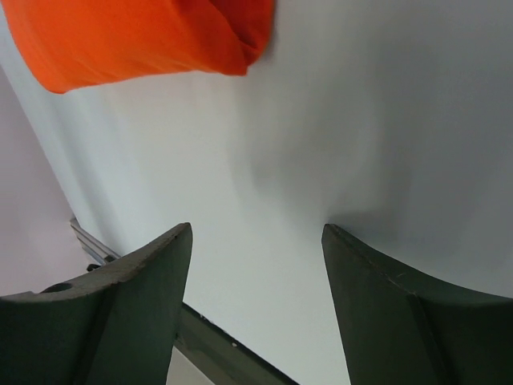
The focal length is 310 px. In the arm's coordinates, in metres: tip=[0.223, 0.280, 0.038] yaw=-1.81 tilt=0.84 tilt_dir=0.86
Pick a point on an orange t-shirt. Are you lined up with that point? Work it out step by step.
Orange t-shirt: at (137, 36)
Where the gripper would land if it went straight down: (293, 207)
Gap right in the picture ≈ -0.050 m
Gap up in the picture ≈ 0.083 m
Picture right, in the arm's axes = (cos(yaw), sin(yaw)) = (cos(-1.81), sin(-1.81)) = (-0.237, -0.972)
Picture up, in the arm's axes = (-sin(yaw), cos(yaw)) = (0.972, -0.237)
Move = gap right · picture right + gap up · picture up = -0.050 · (-0.237, -0.972) + 0.083 · (0.972, -0.237) = (0.093, 0.029) m
New position = tip + move = (0.223, 0.280) + (0.093, 0.029) = (0.316, 0.309) m
Distance to move = √(0.093² + 0.029²) = 0.097 m
Lined up (within 0.02 m)? 0.097 ≥ 0.02, so no
